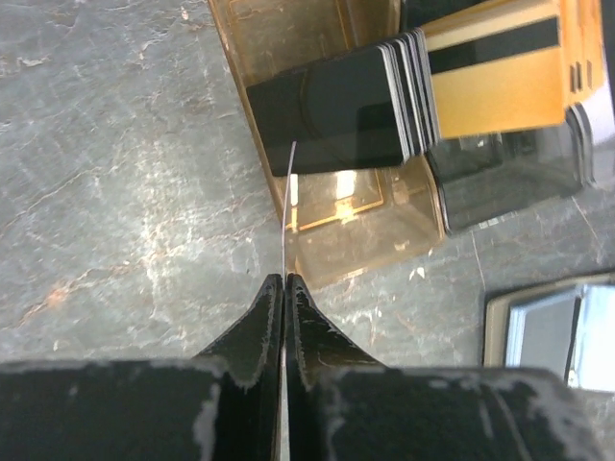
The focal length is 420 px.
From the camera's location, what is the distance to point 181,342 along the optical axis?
0.939 ft

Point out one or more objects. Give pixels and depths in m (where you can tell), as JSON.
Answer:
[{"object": "clear stand", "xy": [337, 206]}, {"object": "gold-orange card", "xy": [496, 82], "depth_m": 0.199}, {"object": "thin card", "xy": [283, 233], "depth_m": 0.274}]

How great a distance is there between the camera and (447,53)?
0.666ft

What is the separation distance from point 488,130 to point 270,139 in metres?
0.112

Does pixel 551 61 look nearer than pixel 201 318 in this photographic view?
Yes

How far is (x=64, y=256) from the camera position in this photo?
25.4 centimetres

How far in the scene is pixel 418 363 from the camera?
1.071 feet

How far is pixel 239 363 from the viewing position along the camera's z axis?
0.074m

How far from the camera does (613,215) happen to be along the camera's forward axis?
31.3 centimetres

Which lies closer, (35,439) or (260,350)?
(35,439)

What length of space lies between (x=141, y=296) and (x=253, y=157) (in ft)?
0.389

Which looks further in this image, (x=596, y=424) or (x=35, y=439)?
(x=596, y=424)

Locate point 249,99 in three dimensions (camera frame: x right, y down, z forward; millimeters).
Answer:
(-32, -72, 227)

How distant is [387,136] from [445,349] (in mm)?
201

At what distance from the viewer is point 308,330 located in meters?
0.092

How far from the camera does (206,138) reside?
0.247 meters

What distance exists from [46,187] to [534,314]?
1.116ft

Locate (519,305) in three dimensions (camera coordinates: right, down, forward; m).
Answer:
(0.153, 0.055, 0.307)
